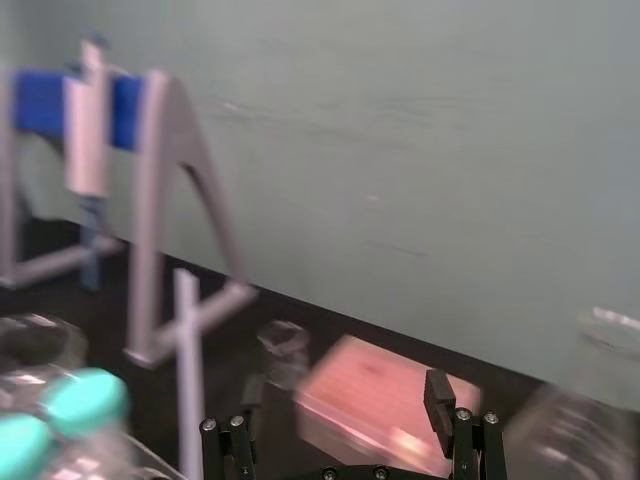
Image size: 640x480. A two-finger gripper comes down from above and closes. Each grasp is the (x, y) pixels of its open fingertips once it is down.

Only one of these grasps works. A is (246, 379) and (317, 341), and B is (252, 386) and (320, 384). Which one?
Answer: A

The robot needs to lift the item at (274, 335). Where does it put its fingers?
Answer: [[253, 362], [316, 357]]

